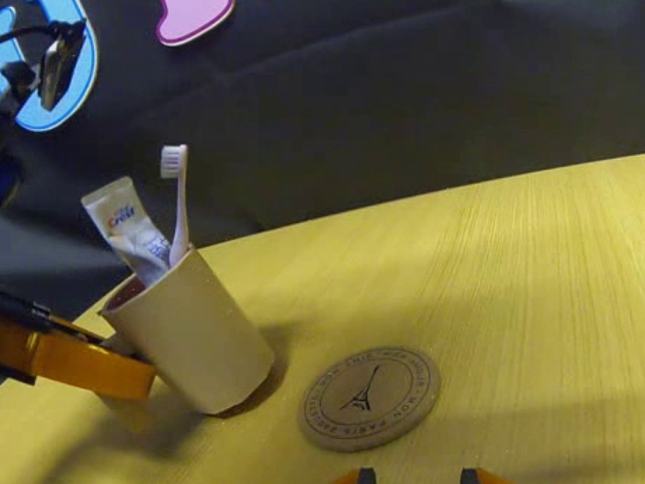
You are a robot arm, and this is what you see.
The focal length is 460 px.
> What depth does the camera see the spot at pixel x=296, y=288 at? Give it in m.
0.455
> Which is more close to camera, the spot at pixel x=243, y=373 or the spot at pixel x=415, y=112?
spot at pixel x=243, y=373
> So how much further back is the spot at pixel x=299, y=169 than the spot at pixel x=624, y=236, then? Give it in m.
0.300
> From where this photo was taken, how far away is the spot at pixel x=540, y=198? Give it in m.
0.423
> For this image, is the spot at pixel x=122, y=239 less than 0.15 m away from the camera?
No
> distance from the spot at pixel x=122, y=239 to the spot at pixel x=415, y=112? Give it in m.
0.367
